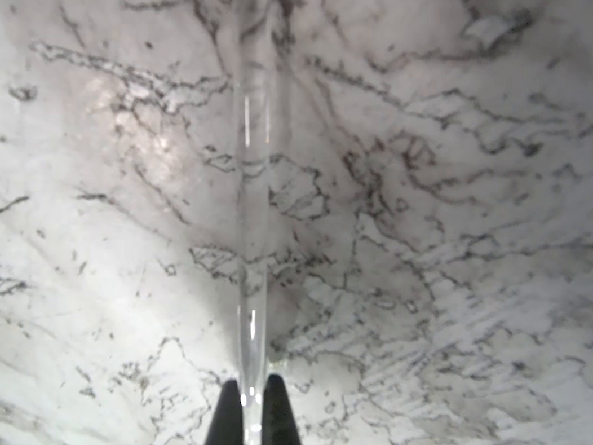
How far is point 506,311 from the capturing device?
98mm

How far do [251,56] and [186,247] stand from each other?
43mm

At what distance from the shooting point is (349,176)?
79 millimetres

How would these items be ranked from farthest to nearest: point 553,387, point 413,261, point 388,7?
1. point 553,387
2. point 413,261
3. point 388,7

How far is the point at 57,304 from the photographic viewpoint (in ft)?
0.31

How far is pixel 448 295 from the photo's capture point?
0.313 ft

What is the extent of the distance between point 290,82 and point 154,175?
0.112 feet

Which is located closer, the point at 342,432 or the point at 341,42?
the point at 341,42

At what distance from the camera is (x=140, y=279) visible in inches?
3.57

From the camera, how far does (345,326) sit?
9.9 cm

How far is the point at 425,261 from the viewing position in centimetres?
9.0

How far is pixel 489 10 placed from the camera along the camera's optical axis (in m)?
0.07

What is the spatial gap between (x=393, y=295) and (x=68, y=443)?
11.4cm

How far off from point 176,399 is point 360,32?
103mm

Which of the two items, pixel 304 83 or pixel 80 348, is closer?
pixel 304 83

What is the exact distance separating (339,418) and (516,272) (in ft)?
0.20

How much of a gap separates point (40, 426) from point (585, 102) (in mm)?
164

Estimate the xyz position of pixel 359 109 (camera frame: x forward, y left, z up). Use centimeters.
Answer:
(7.3, -1.1, 2.0)

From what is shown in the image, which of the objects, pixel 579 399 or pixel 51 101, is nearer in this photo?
pixel 51 101

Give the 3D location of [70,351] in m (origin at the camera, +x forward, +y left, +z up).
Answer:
(0.102, 0.064, -0.034)

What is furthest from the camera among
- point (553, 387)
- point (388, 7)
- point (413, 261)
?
point (553, 387)

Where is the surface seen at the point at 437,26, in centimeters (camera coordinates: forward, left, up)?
(6.7, -2.4, 3.2)

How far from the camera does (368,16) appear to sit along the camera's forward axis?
6.5cm
